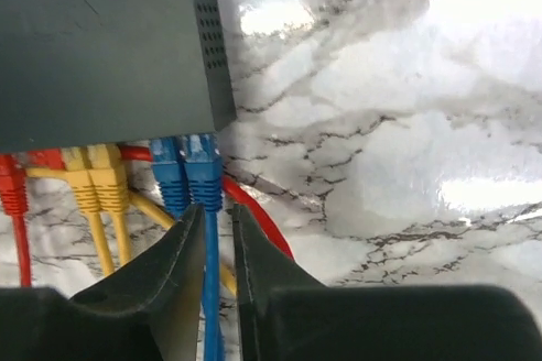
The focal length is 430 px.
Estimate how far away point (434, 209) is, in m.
0.16
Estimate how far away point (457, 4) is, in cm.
14.2
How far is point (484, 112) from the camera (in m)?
0.15
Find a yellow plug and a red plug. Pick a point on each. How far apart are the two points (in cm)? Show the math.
Yellow plug: pixel (108, 174), depth ≈ 18.5 cm
Red plug: pixel (8, 174), depth ≈ 20.4 cm
Offset in the image plane ≈ 5.3 cm
Depth offset = 20.4 − 18.5 = 1.9 cm
Straight-line distance = √(offset in the image plane² + depth offset²) = √(5.3² + 1.9²) = 5.6 cm
